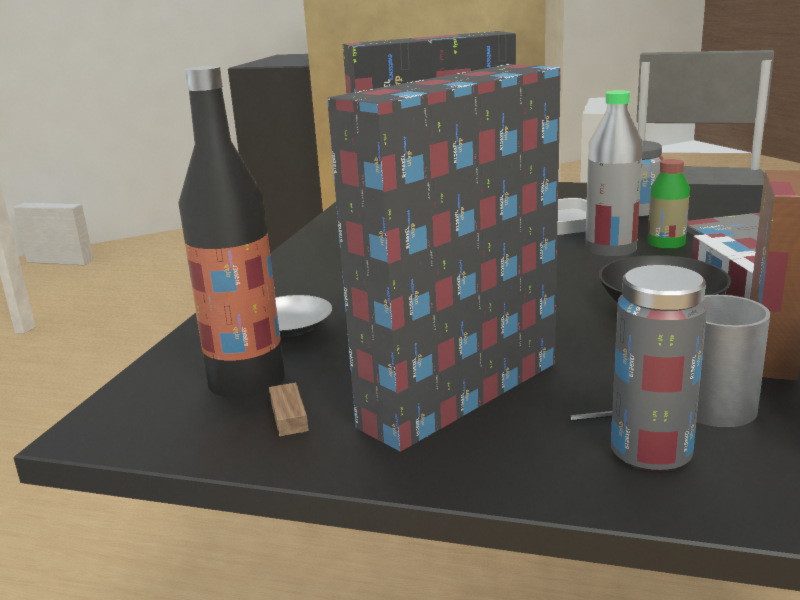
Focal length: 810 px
Comparing the jar located at (658,366) with the bottle located at (228,252), the nearer to the camera is the jar.
Comparing the point at (317,347) and the block located at (288,409), the smaller distance from the camera belongs to the block located at (288,409).
The point at (797,309) lies at roughly 72.4 cm from the camera.
